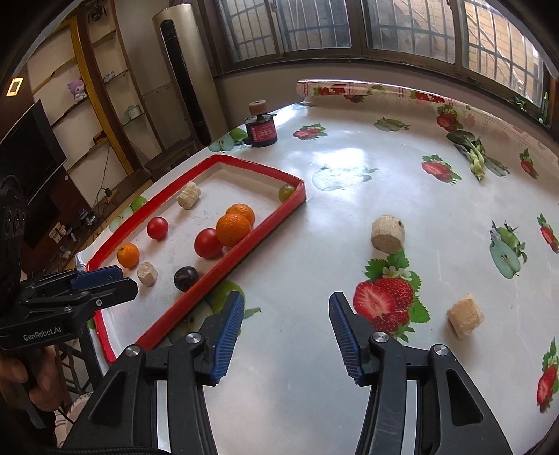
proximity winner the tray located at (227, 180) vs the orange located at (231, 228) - the orange
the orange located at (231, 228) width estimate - 3.5cm
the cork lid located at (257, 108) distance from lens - 34.4cm
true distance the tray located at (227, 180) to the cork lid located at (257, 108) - 15.5cm
